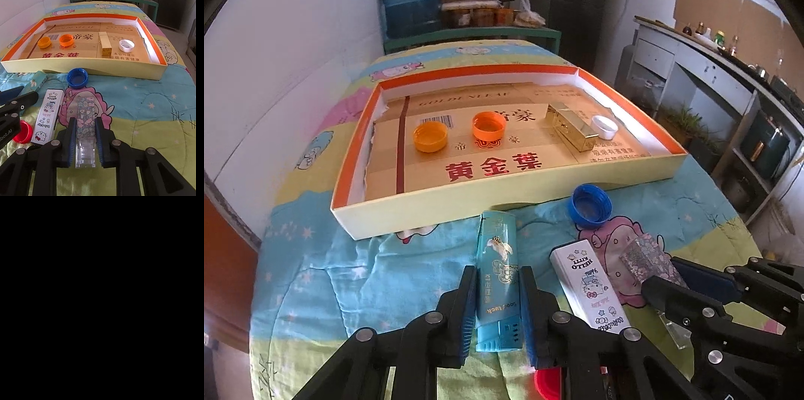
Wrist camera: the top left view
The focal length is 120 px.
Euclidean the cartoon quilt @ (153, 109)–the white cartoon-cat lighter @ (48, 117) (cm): 13.6
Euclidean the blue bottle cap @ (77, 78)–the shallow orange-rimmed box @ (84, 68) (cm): 1.8
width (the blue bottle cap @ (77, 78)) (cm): 3.1
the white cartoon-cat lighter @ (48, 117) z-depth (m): 0.131
